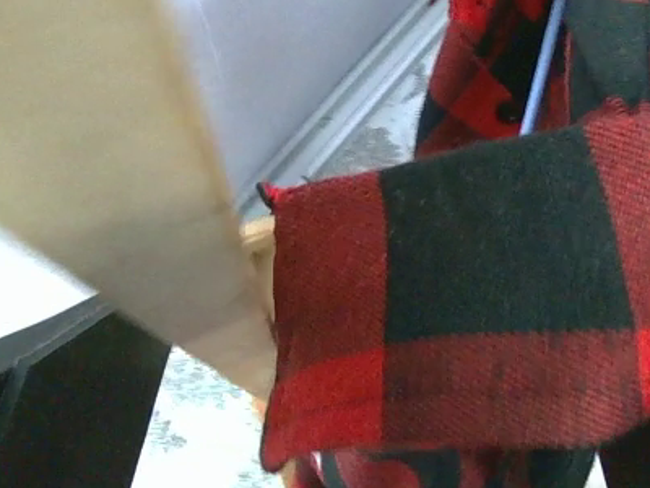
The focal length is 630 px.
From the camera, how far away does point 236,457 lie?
1.642 ft

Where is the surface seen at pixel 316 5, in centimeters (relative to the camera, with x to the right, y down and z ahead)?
(-0.7, -17.3, 45.2)

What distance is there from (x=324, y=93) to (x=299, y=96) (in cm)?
5.3

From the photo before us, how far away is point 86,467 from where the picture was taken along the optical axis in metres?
0.110

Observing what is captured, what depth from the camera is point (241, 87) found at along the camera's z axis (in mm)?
446

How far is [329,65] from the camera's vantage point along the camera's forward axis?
21.84 inches

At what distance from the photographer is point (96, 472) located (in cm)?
11.4

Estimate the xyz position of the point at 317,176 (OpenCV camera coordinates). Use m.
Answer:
(-0.006, -0.062, 0.578)

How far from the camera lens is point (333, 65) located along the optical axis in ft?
1.858

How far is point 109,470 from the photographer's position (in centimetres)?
11.8

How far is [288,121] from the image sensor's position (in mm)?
566

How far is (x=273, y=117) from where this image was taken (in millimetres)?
534

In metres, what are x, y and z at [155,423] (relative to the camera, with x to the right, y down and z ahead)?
(-0.129, 0.137, 0.508)
